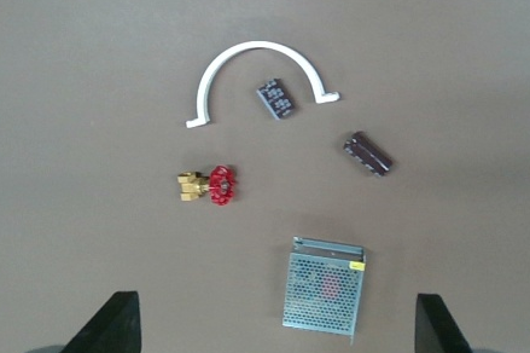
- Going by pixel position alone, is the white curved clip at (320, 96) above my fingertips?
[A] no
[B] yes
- B
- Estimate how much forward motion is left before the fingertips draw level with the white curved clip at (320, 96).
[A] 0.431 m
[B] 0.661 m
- A
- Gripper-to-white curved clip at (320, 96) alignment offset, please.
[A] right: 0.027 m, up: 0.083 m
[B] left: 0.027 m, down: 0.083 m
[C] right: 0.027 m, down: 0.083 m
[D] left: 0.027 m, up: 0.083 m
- A
